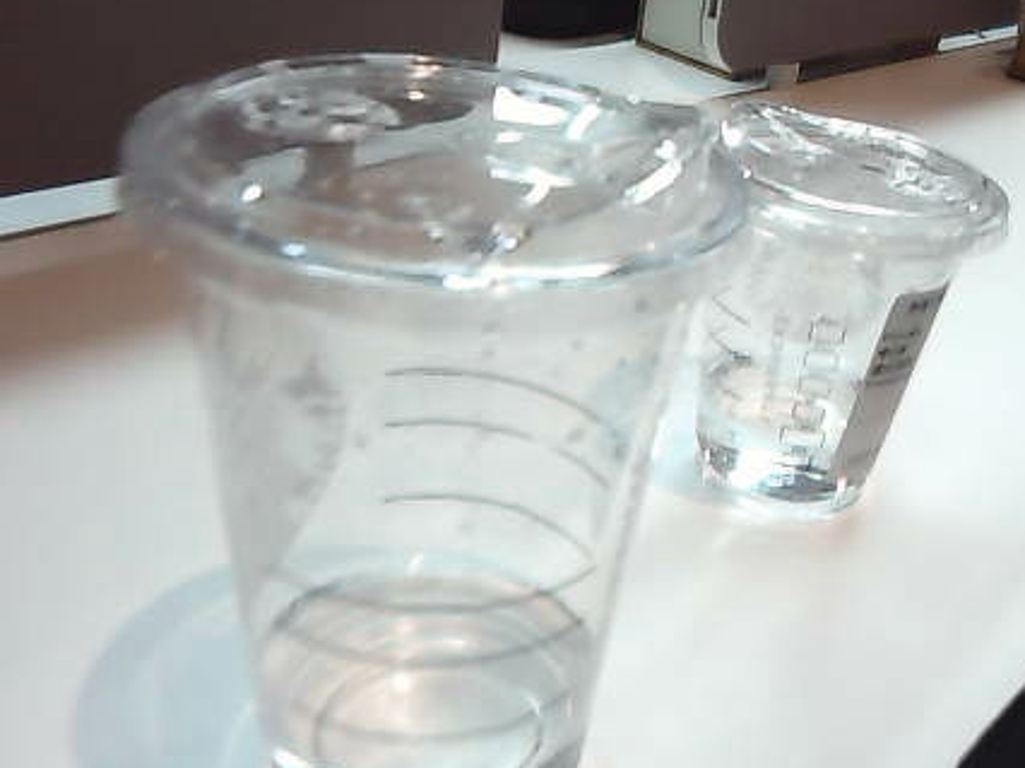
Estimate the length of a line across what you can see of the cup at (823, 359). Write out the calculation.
Real size ≈ 12.7 cm
Edges: (790, 511), (874, 127)
Size in the image = sqrt((874 - 790)^2 + (511 - 127)^2) = 393 px
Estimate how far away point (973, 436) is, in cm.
42.8
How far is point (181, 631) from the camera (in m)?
0.278
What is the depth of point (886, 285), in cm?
31.5
